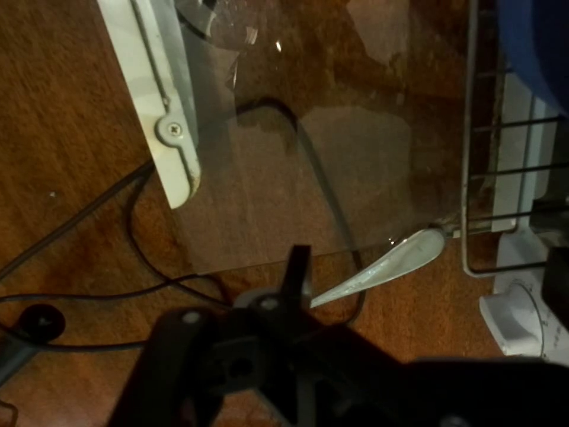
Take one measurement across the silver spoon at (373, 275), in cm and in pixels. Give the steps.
Physical size: about 9.1 cm
Edges: (328, 302), (446, 233)
Size in pixels = sqrt((446 - 328)^2 + (302 - 233)^2) = 137 px
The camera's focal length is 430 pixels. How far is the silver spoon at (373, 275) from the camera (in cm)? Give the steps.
Distance from the camera = focal length * physical size / size in pixels = 430 * 9.1 / 137 = 28.6 cm
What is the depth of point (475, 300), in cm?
30.8
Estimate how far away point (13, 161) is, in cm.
23.0
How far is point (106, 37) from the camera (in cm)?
20.3
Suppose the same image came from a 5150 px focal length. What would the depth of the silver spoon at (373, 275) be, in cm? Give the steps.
Distance from the camera = focal length * physical size / size in pixels = 5150 * 9.1 / 137 = 342.1 cm
